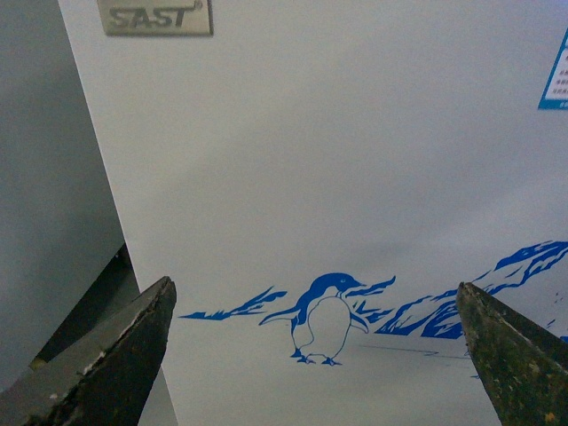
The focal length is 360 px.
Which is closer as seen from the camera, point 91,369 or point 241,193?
point 91,369

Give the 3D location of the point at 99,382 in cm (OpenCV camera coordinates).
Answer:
(-3.4, 3.1, 6.6)

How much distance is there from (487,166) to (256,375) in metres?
0.310

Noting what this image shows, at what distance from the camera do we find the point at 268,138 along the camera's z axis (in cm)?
24.8

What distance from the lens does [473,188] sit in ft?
0.845

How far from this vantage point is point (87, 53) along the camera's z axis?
0.227m

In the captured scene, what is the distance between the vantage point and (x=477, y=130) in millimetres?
237

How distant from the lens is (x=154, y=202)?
28.6 centimetres

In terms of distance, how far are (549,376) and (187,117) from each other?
0.235m

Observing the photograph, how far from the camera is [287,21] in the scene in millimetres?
211

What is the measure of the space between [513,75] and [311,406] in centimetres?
37.8

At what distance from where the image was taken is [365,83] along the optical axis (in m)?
0.226

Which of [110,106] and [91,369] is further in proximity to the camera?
[110,106]

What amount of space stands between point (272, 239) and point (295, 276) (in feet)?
0.143

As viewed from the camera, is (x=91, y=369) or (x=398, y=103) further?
(x=398, y=103)

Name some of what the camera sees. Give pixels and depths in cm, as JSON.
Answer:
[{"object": "fridge", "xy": [355, 177], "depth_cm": 25.8}, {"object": "silver badge", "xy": [155, 16], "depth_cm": 21.4}]

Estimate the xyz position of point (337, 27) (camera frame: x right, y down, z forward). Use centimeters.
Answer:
(3.2, -11.4, 21.2)

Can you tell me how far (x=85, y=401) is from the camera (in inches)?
2.45
